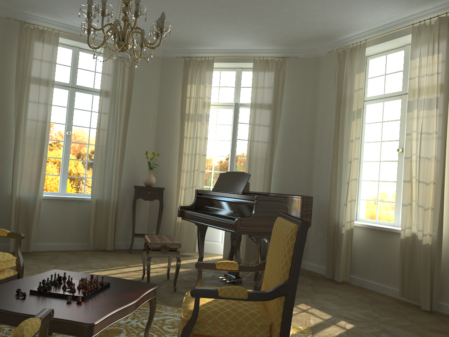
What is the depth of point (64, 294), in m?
2.535
